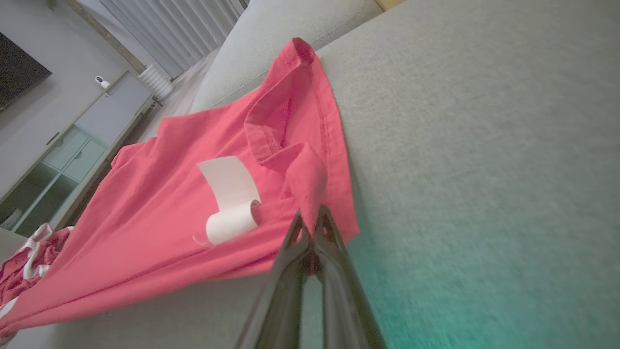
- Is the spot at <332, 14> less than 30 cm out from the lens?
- No.
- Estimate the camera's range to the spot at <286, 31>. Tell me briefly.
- The spot at <286, 31> sits 55.1 cm from the camera.
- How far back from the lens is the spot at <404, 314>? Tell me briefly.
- Relative to the camera, the spot at <404, 314> sits at a depth of 10.9 cm.
